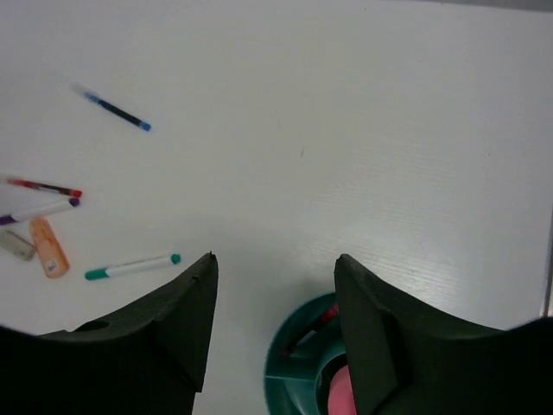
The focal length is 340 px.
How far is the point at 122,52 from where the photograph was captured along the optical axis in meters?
0.47

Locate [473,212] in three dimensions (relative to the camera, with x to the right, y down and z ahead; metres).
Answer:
(0.203, 0.001, 0.360)

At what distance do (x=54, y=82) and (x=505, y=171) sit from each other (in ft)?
1.95

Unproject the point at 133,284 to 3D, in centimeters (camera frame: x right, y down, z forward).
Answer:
(-18.0, 8.7, 40.8)

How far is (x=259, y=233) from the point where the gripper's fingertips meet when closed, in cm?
24.6

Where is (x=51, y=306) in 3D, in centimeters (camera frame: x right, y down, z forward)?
(-29.0, 11.9, 42.1)

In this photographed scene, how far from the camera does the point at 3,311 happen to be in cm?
43.0

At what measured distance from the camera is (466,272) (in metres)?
0.35

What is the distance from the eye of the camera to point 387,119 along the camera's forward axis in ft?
1.29

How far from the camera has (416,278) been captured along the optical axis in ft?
1.17

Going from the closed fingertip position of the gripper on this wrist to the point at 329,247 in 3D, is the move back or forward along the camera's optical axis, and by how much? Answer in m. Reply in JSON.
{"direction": "forward", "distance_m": 0.229}

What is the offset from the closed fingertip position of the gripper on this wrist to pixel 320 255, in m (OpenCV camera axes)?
(0.044, 0.027, 0.229)

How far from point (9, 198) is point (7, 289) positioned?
4.79 inches

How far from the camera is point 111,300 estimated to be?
1.343 ft

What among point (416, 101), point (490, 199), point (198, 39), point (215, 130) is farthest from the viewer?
point (198, 39)

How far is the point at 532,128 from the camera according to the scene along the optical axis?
365 mm

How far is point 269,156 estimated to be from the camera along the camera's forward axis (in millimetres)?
408

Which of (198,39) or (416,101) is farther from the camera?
(198,39)

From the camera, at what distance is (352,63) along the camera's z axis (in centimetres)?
41.1

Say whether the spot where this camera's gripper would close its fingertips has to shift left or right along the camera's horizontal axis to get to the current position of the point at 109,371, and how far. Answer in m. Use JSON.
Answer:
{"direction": "left", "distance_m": 0.025}

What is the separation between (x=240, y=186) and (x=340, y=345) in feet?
0.72

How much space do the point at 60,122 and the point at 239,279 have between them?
0.34 meters

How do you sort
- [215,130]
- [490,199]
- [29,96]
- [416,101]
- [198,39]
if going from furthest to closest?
1. [29,96]
2. [198,39]
3. [215,130]
4. [416,101]
5. [490,199]

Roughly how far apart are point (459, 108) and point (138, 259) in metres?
0.41

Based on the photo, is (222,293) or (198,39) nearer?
(222,293)

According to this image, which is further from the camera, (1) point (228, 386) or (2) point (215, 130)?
(2) point (215, 130)

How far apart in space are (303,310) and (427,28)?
36.1cm
